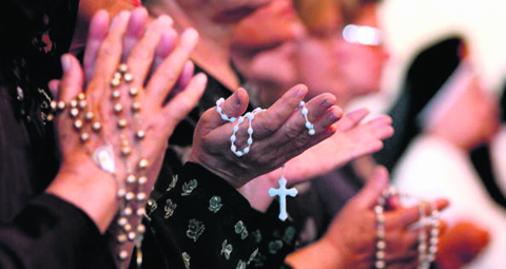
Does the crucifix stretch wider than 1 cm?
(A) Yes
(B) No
A
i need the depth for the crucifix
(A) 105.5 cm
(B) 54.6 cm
A
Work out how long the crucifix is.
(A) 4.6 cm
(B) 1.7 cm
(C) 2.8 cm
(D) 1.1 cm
A
